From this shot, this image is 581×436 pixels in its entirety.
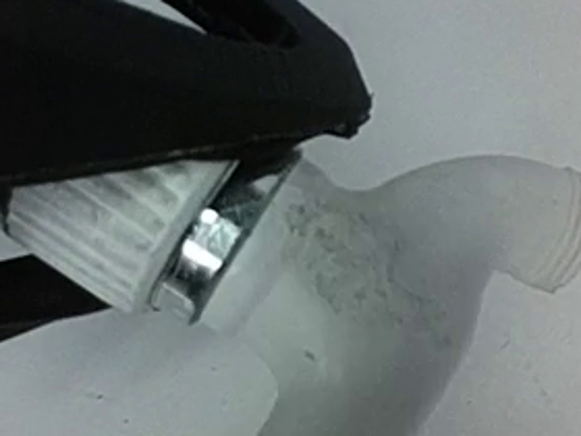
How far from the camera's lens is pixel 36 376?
264mm

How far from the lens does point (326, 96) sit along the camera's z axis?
92mm

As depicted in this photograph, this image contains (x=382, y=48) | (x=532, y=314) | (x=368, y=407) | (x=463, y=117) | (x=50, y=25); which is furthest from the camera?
(x=382, y=48)

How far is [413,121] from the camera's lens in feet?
1.077

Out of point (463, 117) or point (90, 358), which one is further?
point (463, 117)

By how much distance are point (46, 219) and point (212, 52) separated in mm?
28

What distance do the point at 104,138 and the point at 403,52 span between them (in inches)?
12.07

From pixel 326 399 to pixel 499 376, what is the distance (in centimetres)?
19.9

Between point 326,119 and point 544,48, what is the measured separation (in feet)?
0.986

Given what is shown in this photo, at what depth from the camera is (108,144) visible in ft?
0.212

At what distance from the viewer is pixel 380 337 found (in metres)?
0.087

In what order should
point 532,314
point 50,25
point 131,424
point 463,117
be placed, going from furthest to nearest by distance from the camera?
point 463,117 > point 532,314 > point 131,424 > point 50,25

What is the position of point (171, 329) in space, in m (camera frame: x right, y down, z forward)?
(-0.046, 0.044, 0.275)

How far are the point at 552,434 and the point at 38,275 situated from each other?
0.714ft

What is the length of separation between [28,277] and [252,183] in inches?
1.35

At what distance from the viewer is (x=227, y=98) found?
0.245ft

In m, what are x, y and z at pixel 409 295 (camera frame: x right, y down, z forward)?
(0.015, 0.010, 0.090)

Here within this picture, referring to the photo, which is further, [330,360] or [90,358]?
[90,358]

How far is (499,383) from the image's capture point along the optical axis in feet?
0.860

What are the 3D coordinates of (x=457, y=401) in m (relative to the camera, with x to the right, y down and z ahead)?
(0.063, 0.069, 0.259)

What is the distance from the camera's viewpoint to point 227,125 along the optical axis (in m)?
0.077

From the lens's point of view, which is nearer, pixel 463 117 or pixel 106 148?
pixel 106 148

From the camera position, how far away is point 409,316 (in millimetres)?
89
